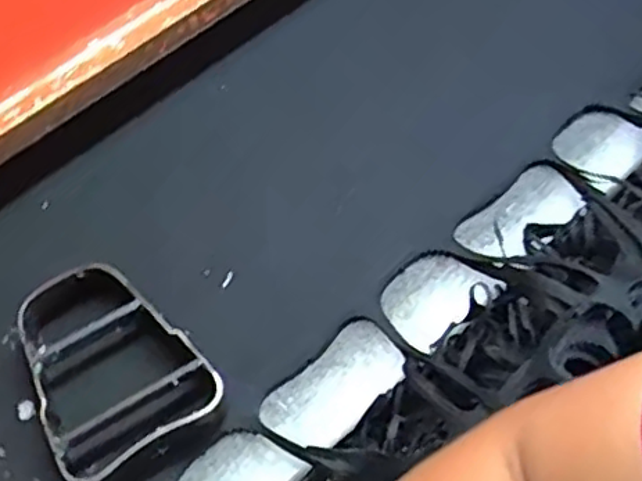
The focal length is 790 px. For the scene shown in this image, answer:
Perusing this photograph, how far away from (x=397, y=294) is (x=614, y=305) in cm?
14.3

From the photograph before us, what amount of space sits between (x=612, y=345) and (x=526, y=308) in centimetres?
6.0

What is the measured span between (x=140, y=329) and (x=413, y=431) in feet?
0.62

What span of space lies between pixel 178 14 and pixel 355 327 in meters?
0.26

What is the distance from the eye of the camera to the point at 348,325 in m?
0.53

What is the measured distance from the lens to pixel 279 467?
0.48 metres

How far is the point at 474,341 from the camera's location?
507mm

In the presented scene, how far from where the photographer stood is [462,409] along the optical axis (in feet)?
1.51

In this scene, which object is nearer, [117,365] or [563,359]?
[563,359]

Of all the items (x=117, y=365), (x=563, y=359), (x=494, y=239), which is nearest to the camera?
(x=563, y=359)

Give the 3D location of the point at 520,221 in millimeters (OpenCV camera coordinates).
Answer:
(144, -14, 566)

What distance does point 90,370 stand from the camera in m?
0.51

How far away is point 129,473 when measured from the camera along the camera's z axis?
0.47 m

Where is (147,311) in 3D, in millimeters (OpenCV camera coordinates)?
(-110, 45, 501)

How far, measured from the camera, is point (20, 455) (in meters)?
0.48

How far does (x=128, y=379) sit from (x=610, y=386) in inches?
11.83

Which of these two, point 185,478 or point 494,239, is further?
point 494,239

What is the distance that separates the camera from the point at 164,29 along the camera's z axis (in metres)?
0.57

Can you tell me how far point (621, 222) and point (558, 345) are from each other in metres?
0.12

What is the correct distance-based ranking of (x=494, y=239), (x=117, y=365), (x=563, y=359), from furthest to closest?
1. (x=494, y=239)
2. (x=117, y=365)
3. (x=563, y=359)

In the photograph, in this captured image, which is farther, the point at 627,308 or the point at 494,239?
the point at 494,239

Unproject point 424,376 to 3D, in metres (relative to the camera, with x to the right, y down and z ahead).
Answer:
(0.066, 0.086, 0.489)

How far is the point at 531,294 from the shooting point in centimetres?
50.3
